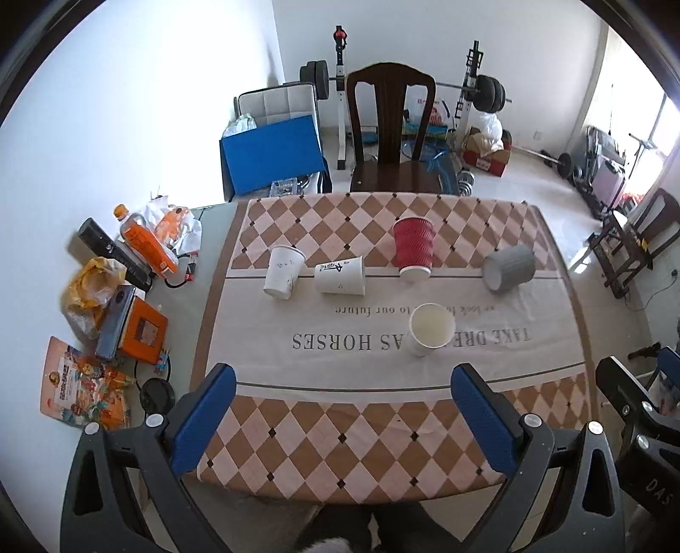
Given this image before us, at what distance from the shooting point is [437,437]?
37.7 centimetres

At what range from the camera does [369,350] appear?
464 millimetres

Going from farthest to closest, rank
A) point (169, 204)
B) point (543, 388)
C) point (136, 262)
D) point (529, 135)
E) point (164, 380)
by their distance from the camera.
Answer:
point (529, 135) → point (169, 204) → point (136, 262) → point (164, 380) → point (543, 388)

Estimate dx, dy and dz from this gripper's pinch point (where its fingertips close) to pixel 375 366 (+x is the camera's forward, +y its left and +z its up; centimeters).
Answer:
(31.8, -6.0, -10.3)

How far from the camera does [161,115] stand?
1.778 ft

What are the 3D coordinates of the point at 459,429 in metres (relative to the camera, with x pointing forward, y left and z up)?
(0.380, -0.207, -0.247)

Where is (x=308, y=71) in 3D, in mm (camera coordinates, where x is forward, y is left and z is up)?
(1316, 226, 1482)

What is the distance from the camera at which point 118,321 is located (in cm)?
37.0

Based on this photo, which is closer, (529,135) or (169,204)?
(169,204)

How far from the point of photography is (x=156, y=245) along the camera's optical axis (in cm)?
48.9

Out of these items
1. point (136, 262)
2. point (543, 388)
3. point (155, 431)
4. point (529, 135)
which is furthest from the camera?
point (529, 135)

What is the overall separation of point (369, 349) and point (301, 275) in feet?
0.692

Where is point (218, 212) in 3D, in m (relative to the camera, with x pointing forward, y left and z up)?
(0.667, 0.352, 0.217)

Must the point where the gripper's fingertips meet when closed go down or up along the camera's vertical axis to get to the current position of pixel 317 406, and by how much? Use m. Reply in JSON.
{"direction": "down", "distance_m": 0.167}

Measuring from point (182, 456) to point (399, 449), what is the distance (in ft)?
1.337

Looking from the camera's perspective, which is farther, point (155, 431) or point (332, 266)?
point (332, 266)

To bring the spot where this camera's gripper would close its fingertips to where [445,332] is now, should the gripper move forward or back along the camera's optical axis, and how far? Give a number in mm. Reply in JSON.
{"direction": "forward", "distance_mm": 267}

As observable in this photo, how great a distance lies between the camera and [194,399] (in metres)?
0.079

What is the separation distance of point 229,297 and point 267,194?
0.728m

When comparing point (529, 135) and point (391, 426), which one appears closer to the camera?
point (391, 426)

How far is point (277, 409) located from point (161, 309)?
381 mm

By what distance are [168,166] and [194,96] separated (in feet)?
1.104

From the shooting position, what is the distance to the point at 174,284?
22.02 inches

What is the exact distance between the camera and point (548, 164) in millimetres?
1980

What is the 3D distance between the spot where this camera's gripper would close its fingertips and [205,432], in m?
0.076

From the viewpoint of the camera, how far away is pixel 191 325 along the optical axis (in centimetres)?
50.4

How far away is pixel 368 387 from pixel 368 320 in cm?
12.6
